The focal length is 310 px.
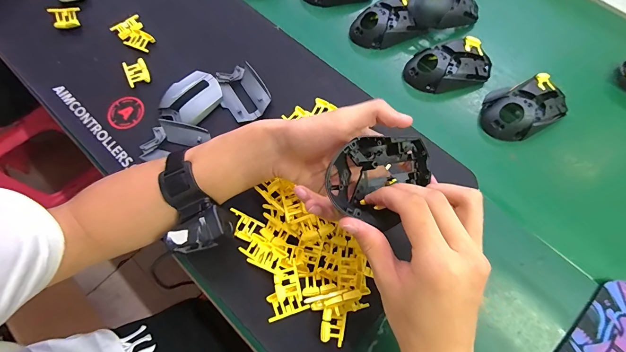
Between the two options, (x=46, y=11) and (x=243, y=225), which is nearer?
(x=243, y=225)

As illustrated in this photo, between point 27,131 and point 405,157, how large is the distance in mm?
909

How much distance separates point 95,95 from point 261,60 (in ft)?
0.760

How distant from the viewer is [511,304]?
33.6cm

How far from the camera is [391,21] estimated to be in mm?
436

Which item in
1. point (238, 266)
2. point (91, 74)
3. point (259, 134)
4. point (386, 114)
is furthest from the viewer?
point (91, 74)

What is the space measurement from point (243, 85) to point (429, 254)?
0.328 m

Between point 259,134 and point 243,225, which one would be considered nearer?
point 259,134

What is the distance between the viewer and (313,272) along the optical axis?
33.3 centimetres

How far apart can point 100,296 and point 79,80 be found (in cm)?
90.5

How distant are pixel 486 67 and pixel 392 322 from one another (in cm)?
37.1

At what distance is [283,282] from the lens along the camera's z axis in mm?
327

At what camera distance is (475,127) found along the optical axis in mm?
412

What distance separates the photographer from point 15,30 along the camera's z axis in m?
0.460

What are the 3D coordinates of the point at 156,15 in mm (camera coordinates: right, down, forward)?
(-231, -238, 458)

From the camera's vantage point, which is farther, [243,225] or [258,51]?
[258,51]

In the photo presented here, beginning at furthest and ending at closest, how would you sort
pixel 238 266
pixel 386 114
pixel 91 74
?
pixel 91 74, pixel 238 266, pixel 386 114

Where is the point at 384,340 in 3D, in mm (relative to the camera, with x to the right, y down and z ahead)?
(73, 168, 316)

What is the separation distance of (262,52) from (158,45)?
15.0cm

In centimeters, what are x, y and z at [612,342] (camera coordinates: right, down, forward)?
(29.7, 16.5, 30.7)

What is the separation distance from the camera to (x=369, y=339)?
319 mm

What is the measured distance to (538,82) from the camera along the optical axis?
0.403m

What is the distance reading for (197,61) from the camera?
0.447 meters
